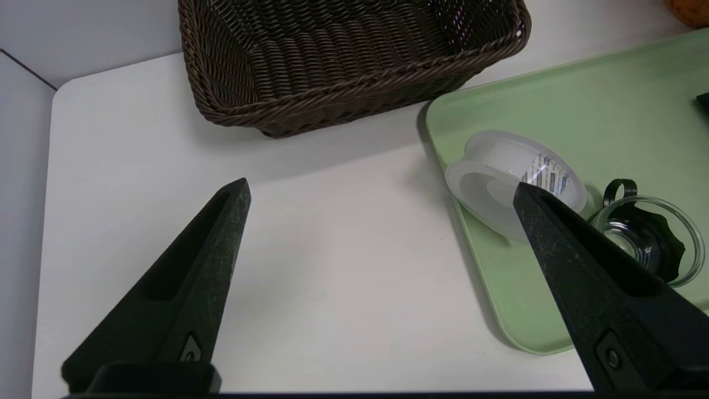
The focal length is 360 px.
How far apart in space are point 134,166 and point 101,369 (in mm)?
407

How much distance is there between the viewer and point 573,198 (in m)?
0.262

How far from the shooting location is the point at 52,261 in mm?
370

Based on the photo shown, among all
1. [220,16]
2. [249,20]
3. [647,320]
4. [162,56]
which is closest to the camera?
[647,320]

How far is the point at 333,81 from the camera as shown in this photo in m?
0.406

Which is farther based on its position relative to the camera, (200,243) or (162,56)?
(162,56)

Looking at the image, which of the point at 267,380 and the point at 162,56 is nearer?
the point at 267,380

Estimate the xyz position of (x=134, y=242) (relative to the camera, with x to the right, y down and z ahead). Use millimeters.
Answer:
(-229, 42, 370)

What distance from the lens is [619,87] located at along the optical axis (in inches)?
15.22

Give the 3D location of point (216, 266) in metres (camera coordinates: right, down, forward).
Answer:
(-0.036, 0.017, 0.092)

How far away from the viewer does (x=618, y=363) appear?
0.075 meters

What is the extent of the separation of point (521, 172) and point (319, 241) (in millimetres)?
192

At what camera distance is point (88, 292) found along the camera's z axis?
13.98 inches

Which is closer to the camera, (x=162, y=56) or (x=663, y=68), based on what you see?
(x=663, y=68)

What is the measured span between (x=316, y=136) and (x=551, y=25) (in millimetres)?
313

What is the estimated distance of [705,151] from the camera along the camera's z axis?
1.161ft

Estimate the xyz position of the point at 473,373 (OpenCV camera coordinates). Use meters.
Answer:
(0.102, 0.146, 0.303)

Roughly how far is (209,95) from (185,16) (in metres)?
0.096

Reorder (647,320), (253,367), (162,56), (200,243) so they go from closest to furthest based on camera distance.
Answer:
(647,320), (200,243), (253,367), (162,56)

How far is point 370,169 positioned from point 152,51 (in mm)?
320

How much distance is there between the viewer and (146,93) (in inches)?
17.19

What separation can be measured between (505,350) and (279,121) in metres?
0.291

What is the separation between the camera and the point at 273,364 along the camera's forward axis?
1.044ft
